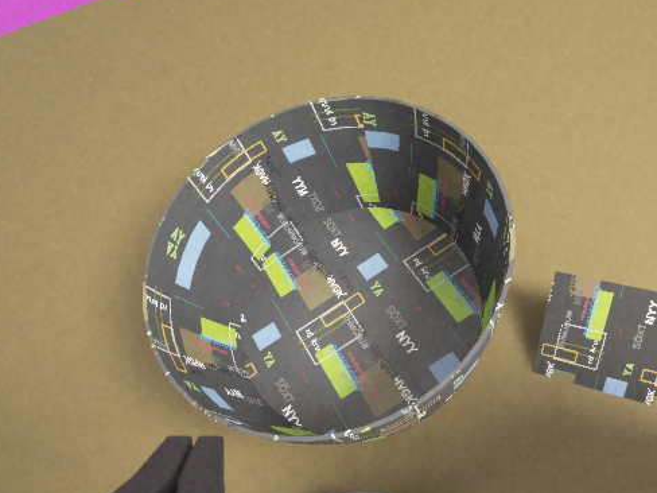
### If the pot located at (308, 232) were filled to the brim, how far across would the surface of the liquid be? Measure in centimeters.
25.2 centimetres

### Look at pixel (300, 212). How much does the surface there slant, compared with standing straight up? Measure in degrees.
13°

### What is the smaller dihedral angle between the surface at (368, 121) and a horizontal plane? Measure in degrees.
82°

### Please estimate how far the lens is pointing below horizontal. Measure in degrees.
57°

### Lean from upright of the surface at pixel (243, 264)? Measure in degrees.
13°

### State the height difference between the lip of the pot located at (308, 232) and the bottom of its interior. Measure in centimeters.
11.8 centimetres

